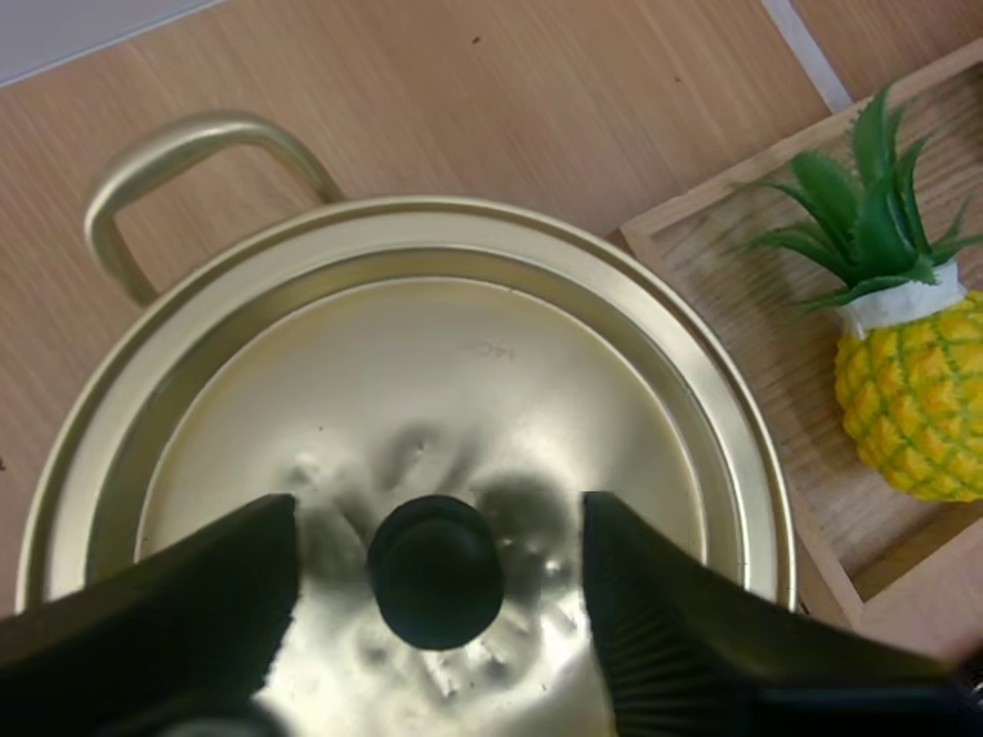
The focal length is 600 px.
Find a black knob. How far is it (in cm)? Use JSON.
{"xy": [433, 571], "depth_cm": 10.9}
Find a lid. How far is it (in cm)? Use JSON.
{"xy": [463, 370], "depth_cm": 14.4}
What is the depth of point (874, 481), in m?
0.22
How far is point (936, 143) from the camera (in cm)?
24.8
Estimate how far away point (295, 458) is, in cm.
13.5
